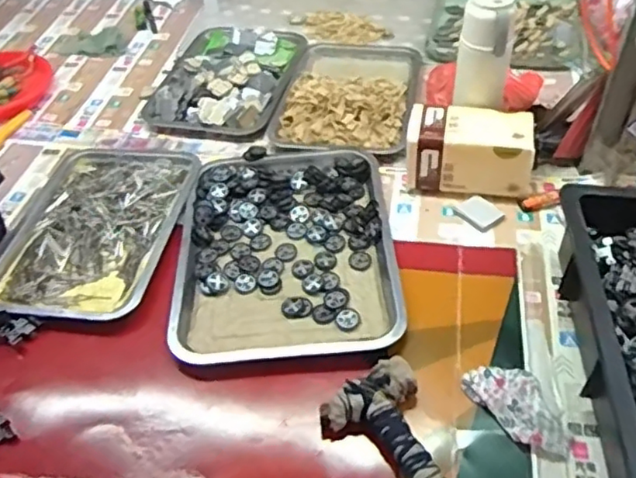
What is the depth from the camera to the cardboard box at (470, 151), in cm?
81.4
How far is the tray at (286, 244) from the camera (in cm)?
76.9
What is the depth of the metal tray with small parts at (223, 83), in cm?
103.7
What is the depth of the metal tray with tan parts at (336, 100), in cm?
98.7
